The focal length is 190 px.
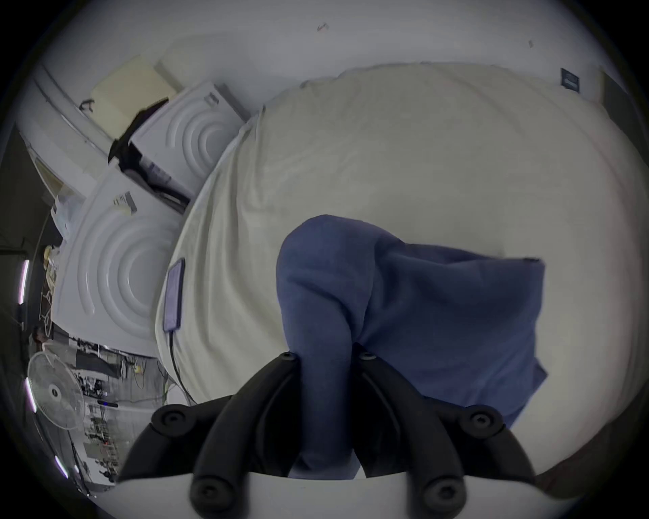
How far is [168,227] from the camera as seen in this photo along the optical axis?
542mm

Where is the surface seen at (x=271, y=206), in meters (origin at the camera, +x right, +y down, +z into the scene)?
(-0.082, -0.083, 0.284)

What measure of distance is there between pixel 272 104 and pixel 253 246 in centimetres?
68.3

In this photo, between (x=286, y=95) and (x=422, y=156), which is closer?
(x=422, y=156)

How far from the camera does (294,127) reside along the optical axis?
382 mm

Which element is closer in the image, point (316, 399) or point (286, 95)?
point (316, 399)

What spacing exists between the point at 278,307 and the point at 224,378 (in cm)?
13.6

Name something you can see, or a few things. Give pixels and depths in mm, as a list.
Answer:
- blue shirt (439, 315): 128 mm

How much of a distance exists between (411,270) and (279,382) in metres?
0.12

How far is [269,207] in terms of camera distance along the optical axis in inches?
11.27

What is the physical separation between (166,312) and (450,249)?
1.733 feet

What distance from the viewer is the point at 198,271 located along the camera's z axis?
31.4cm

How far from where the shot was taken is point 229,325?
0.766 feet

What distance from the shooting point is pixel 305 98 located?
18.37 inches

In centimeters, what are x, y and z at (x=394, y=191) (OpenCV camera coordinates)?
(8.1, -8.0, 20.5)

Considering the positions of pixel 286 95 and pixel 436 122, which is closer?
pixel 436 122

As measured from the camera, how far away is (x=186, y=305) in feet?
0.99

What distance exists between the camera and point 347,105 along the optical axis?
1.106 ft
